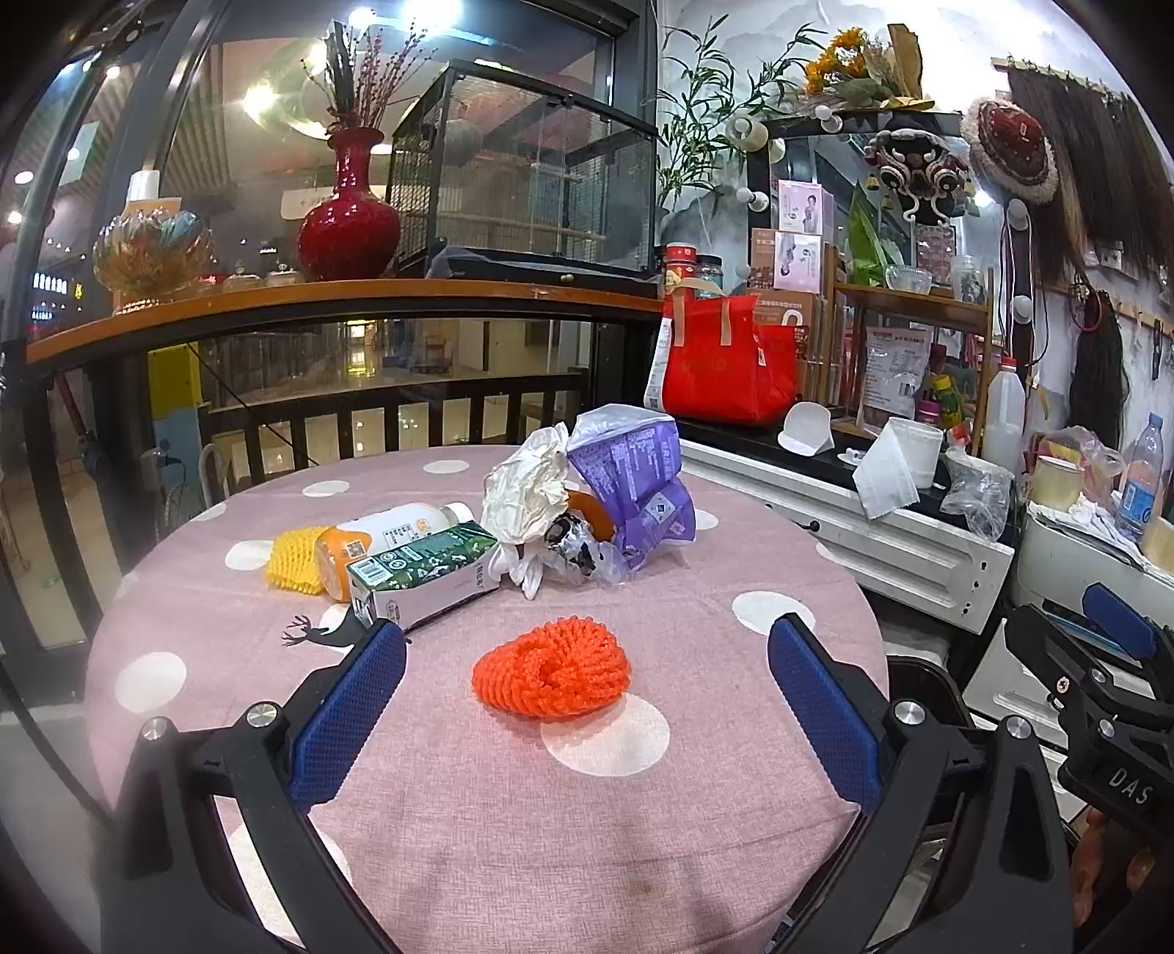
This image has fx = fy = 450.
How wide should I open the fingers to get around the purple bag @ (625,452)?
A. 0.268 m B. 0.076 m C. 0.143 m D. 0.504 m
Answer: B. 0.076 m
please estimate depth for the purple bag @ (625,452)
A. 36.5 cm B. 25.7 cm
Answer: A. 36.5 cm
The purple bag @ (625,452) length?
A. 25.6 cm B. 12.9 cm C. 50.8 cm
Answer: B. 12.9 cm
